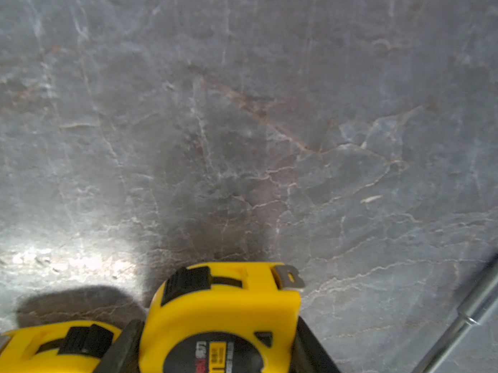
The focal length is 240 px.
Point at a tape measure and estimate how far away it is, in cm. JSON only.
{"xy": [221, 322], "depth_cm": 7.9}
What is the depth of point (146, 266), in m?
0.101
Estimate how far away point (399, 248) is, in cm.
11.0
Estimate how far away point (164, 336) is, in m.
0.080
